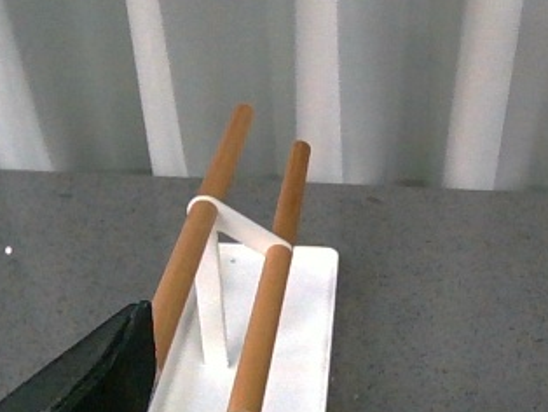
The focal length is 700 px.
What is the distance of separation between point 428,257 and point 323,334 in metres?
0.129

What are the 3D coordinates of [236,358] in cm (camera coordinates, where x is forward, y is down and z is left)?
(48.7, 10.4, 2.4)

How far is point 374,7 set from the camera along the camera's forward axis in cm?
58.0

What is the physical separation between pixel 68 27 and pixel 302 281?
325mm

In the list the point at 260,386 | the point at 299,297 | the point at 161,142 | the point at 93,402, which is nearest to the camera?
the point at 93,402

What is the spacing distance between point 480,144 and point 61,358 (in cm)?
59.4

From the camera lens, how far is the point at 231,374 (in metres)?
0.480

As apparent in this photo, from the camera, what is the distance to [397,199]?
657 millimetres

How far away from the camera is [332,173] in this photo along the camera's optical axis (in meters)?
0.679

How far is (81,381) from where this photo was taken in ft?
0.273

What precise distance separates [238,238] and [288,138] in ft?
1.016

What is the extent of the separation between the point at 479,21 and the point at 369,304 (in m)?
0.256

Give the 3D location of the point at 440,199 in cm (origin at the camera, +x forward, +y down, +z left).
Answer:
(65.4, -0.6, -16.0)

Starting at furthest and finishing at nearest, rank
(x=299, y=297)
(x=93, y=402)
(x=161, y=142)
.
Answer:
(x=161, y=142), (x=299, y=297), (x=93, y=402)

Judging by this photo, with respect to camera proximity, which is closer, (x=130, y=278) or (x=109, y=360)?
(x=109, y=360)

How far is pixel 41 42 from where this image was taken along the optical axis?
0.657m

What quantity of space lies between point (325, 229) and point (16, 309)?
0.253m

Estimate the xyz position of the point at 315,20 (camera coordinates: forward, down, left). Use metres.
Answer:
(0.593, -0.159, -0.036)

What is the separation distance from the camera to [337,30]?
583 mm

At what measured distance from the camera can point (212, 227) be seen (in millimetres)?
391

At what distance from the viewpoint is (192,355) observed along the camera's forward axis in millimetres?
495

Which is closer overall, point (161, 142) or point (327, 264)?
point (327, 264)

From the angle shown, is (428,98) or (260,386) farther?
(428,98)
